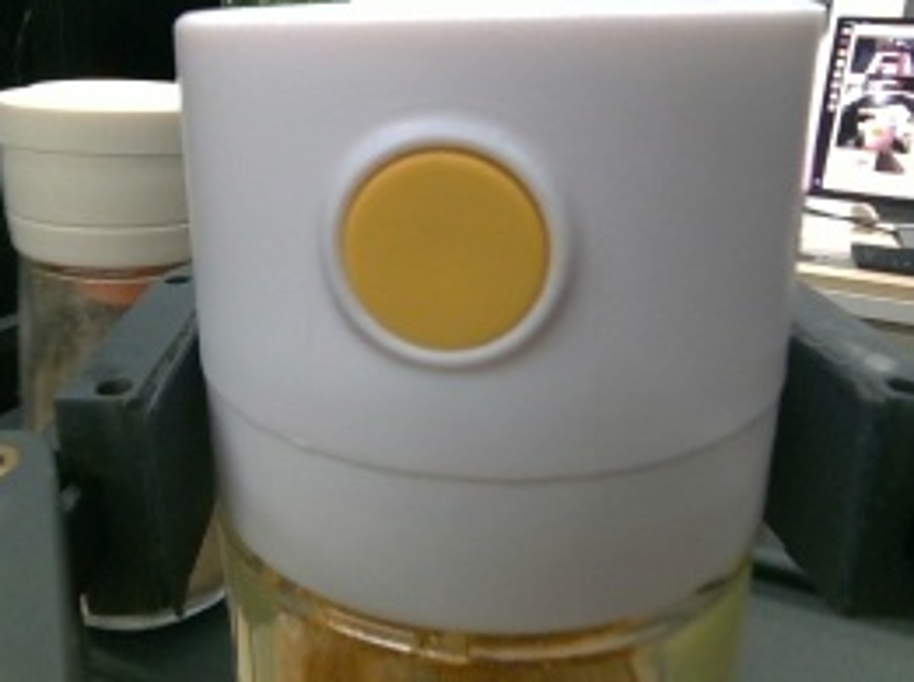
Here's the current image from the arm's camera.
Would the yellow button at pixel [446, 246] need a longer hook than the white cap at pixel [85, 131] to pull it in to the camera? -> no
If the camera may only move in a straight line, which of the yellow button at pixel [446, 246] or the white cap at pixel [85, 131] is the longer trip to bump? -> the white cap
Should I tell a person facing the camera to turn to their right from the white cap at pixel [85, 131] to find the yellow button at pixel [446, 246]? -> no
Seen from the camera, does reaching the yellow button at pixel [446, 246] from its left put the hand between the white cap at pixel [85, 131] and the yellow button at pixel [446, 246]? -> yes
